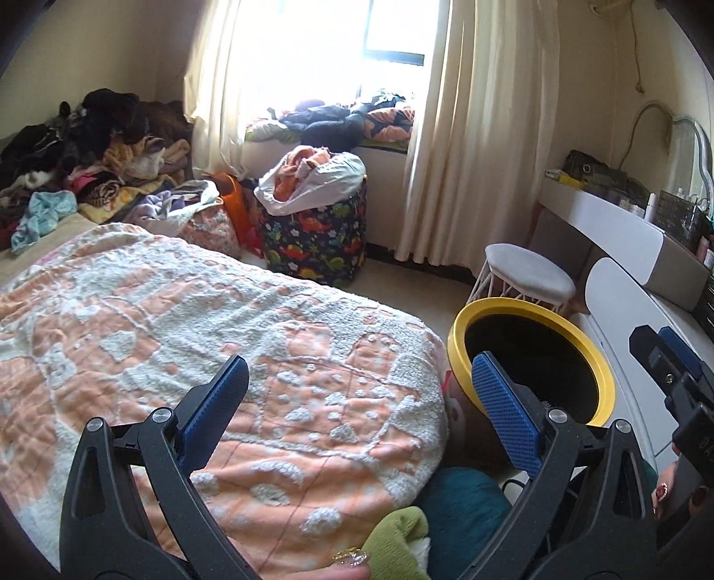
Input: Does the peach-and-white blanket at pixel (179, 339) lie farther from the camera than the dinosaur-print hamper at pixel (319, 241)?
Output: No.
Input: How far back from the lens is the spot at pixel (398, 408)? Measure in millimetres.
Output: The spot at pixel (398, 408) sits about 250 millimetres away.
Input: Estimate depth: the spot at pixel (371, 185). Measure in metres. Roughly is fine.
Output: I'd say 1.38 metres.
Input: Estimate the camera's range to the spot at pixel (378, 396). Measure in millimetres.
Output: It's 260 millimetres away.
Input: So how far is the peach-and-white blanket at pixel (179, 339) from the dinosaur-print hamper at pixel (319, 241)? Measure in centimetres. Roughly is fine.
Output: Approximately 93 centimetres.
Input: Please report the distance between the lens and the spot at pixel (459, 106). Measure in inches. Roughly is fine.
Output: The camera is 38 inches from the spot at pixel (459, 106).
